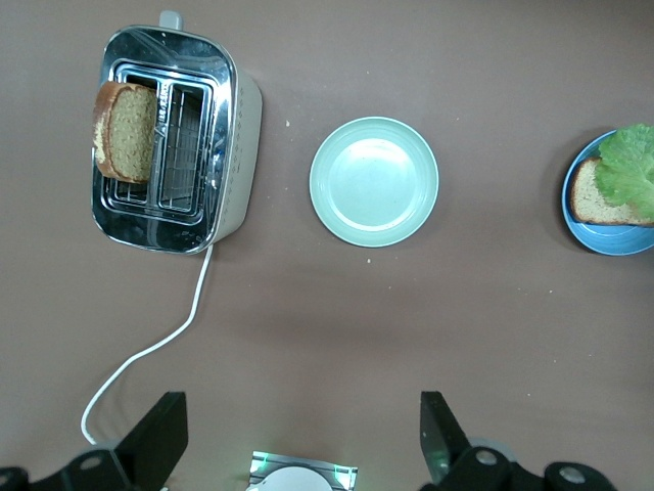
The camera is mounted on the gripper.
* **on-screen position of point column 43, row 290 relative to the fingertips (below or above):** above
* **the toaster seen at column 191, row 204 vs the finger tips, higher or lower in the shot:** higher
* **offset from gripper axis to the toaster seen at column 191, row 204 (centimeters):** 15.1 left, 8.9 up
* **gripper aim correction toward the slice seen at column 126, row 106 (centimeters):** 20.4 left, 19.0 up
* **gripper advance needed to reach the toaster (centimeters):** 30.3
